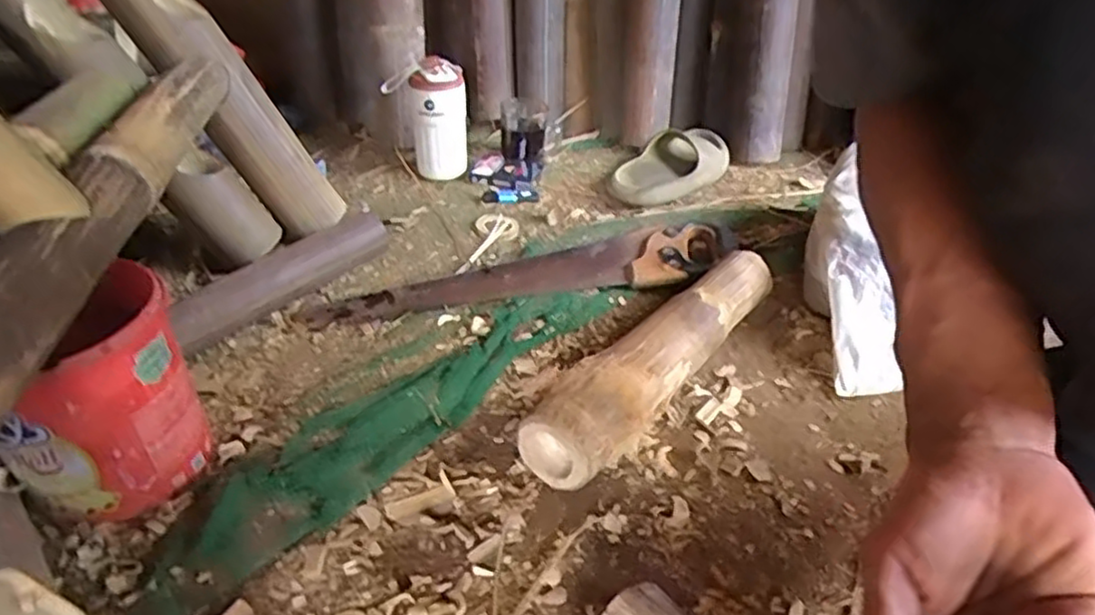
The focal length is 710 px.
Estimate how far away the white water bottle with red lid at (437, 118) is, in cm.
103.3
